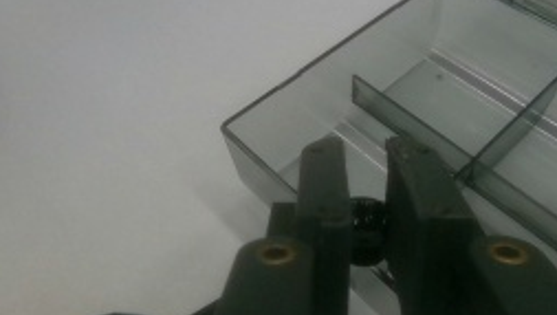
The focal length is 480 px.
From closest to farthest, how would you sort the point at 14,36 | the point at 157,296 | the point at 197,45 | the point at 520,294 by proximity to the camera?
the point at 520,294, the point at 157,296, the point at 197,45, the point at 14,36

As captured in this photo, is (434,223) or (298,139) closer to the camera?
(434,223)

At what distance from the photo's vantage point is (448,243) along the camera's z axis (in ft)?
0.242

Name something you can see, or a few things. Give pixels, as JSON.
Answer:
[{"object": "clear grey plastic compartment box", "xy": [298, 106]}]

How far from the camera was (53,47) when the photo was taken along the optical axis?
0.874 ft

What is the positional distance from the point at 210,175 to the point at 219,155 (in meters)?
0.010

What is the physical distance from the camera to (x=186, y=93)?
9.23 inches

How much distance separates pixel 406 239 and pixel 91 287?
0.140m

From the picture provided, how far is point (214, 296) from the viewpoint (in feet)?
0.574

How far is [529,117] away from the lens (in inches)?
7.20

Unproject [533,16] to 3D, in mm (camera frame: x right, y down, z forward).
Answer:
(117, -65, 208)

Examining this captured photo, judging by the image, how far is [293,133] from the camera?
0.628 ft

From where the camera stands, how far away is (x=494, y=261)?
6.7 cm

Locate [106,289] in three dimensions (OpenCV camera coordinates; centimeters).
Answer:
(-6.2, 4.8, 18.2)

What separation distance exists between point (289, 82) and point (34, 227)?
12.0 cm

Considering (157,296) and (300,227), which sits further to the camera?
(157,296)

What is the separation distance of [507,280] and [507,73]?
7.10 inches

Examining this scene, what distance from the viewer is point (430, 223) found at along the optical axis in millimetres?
74
